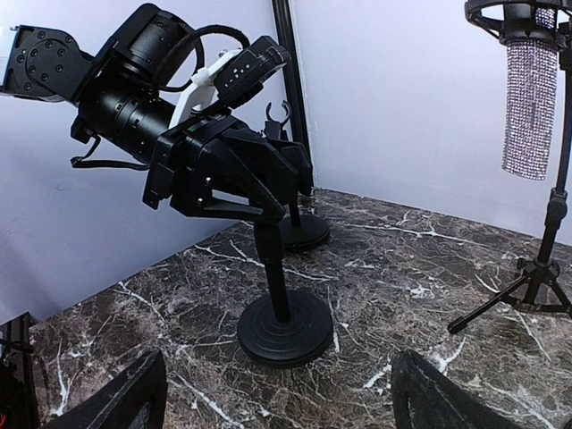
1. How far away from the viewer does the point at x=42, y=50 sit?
16.9 centimetres from the camera.
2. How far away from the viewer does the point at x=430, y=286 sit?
36.5 centimetres from the camera.
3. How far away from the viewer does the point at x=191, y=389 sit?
27.4 centimetres from the camera.
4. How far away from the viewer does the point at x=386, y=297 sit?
36.4 centimetres from the camera.
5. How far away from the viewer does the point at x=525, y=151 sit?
15.7 centimetres from the camera.
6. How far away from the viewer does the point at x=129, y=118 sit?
21.7 centimetres from the camera.
